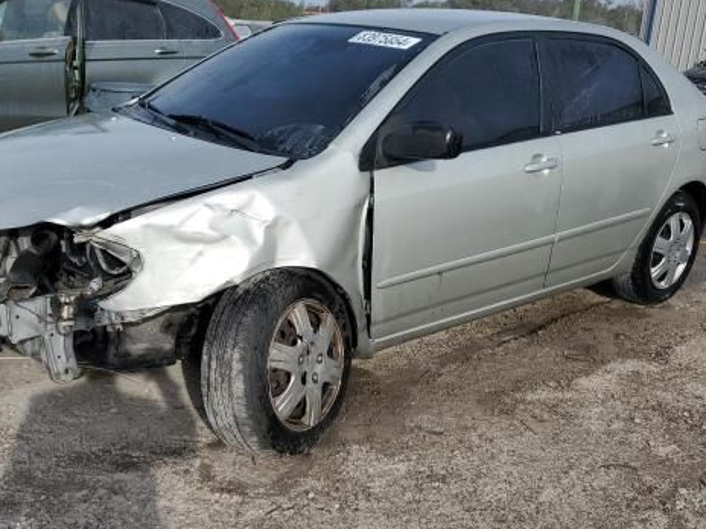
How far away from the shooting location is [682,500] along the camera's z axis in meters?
3.10

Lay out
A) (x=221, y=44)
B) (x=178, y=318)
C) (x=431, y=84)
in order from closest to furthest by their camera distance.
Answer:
(x=178, y=318), (x=431, y=84), (x=221, y=44)

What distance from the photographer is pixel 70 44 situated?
6.21 m

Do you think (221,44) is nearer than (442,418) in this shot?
No

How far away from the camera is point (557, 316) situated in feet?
15.9

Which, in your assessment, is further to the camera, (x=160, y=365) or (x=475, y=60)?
(x=475, y=60)

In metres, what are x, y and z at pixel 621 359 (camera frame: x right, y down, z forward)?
(1.35, 0.48, 4.33)

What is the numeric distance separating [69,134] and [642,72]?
9.81ft

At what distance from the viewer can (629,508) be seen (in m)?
3.03

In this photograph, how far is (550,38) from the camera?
4.09m

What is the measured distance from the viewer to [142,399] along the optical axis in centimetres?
356

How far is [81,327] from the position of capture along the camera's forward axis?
280 cm

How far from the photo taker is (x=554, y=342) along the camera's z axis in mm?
4478

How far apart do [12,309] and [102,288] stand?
0.99 ft

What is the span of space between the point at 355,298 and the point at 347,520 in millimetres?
844

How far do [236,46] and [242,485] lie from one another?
2301 millimetres

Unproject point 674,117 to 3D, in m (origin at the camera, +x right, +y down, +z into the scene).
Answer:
(1.75, -0.80, 4.66)

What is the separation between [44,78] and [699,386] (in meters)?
5.23

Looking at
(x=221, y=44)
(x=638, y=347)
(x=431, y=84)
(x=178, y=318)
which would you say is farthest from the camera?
(x=221, y=44)

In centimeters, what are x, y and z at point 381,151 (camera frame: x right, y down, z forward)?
(11, -44, 326)

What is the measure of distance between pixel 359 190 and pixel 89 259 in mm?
1020

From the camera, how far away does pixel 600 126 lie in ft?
13.8
